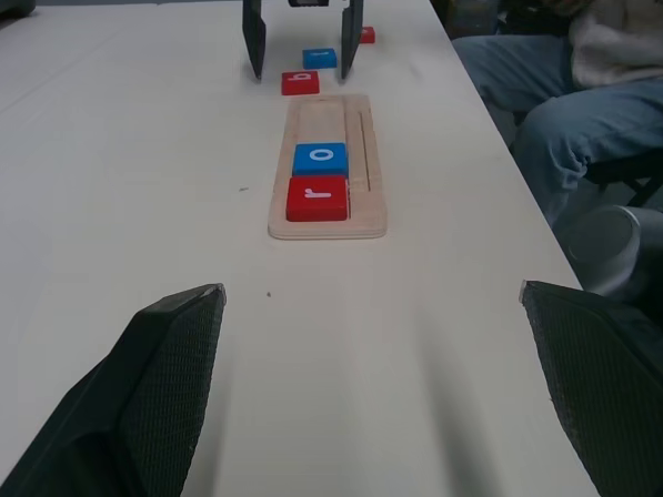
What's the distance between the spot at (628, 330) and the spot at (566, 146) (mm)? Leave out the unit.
896

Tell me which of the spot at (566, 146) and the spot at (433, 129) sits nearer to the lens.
spot at (433, 129)

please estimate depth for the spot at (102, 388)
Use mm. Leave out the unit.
63

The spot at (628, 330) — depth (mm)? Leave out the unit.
70

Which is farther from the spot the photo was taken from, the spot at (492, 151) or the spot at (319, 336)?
spot at (492, 151)

